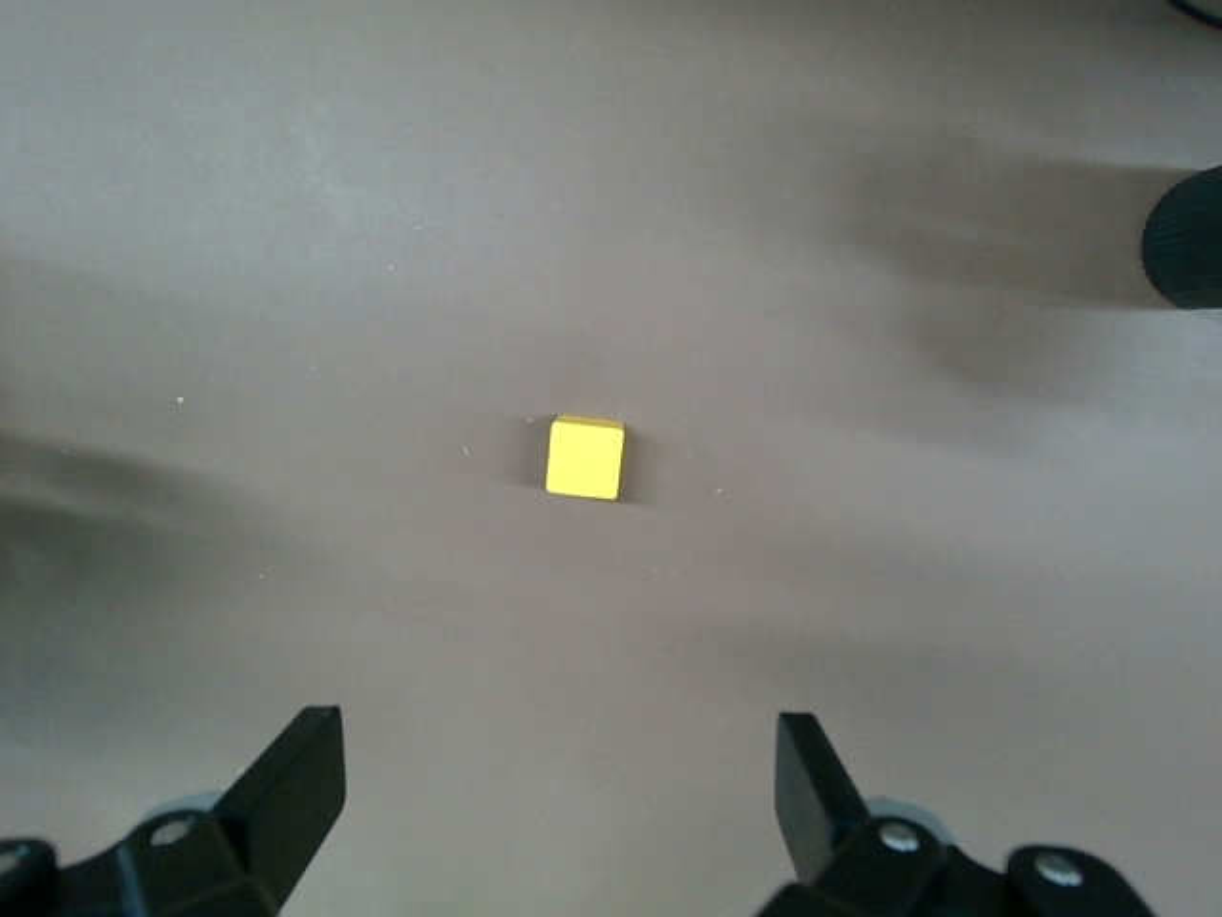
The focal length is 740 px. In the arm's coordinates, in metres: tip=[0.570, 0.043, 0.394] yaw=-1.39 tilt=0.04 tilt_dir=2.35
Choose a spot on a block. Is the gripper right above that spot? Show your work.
Block: at (583, 457)
Where the gripper would land: (610, 479)
Gap right in the picture ≈ -0.018 m
Gap up in the picture ≈ 0.015 m
Picture right, in the arm's axes = (cos(yaw), sin(yaw)) = (cos(-1.39), sin(-1.39)) = (0.180, -0.984)
Picture up, in the arm's axes = (-sin(yaw), cos(yaw)) = (0.984, 0.180)
Move = gap right * picture right + gap up * picture up = -0.018 * (0.180, -0.984) + 0.015 * (0.984, 0.180) = (0.012, 0.020) m
New position = tip + move = (0.570, 0.043) + (0.012, 0.020) = (0.582, 0.063) m
Length of the move = sqrt(0.012^2 + 0.020^2) = 0.023 m
Lined up (within 0.02 m)? 0.023 >= 0.02, so no
